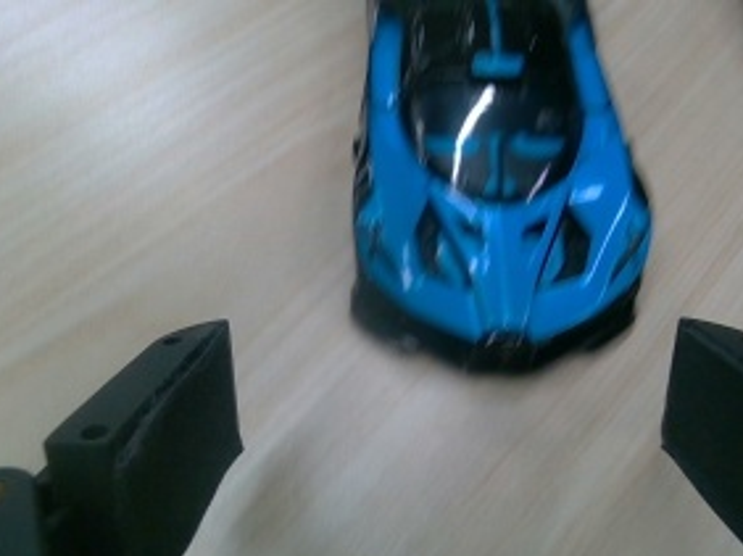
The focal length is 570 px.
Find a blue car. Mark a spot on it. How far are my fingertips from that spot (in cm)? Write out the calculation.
Where the fingertips would meet: pixel (447, 349), depth ≈ 11.2 cm
Blue car: pixel (501, 214), depth ≈ 12.7 cm
Forward = object depth - fingertip depth = 12.7 - 11.2 = 1.5 cm
Right of the fingertips ≈ 1.4 cm
Down from the fingertips ≈ -2.9 cm
Distance = sqrt(forward^2 + right^2 + down^2) = sqrt(1.5^2 + 1.4^2 + (-2.9)^2) = 3.6 cm
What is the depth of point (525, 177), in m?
0.130
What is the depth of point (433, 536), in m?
0.117
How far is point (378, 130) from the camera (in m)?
0.137
